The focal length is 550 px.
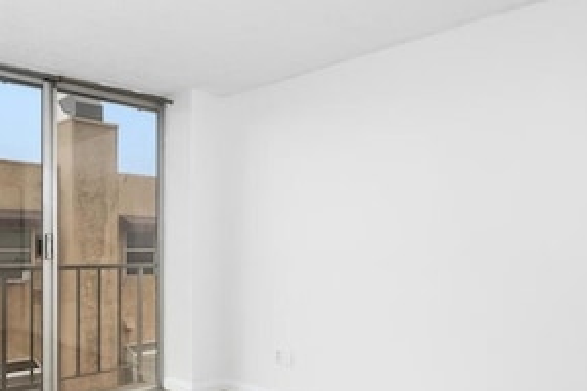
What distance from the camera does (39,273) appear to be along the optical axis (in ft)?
11.5

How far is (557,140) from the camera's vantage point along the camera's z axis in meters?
2.86

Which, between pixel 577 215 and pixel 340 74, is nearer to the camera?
pixel 577 215

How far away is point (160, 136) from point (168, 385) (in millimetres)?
2041

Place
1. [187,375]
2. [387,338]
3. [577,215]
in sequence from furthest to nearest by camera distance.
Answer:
[187,375] → [387,338] → [577,215]

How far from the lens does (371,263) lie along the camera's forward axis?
346 centimetres

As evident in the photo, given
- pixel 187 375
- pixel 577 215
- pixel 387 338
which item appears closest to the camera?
pixel 577 215

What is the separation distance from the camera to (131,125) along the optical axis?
14.1ft

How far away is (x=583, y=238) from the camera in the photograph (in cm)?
273

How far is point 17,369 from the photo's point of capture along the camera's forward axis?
3.47m

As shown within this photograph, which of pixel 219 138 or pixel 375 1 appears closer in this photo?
pixel 375 1

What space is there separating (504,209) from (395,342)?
3.22 feet

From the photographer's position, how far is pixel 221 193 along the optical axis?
14.5 feet

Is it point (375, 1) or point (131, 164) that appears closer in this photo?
point (375, 1)

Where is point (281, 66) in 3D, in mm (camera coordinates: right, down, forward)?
(-114, -850, 3814)

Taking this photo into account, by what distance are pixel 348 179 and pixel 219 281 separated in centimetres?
140

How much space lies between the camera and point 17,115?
11.7 feet

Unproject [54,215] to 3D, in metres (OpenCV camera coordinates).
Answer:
(-1.67, 0.15, 3.61)

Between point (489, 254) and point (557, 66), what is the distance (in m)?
0.96

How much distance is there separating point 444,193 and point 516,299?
0.68 meters

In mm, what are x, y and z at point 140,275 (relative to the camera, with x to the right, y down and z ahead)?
(-1275, 662, 4306)

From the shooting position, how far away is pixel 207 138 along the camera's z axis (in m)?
4.34

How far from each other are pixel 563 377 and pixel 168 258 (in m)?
2.84
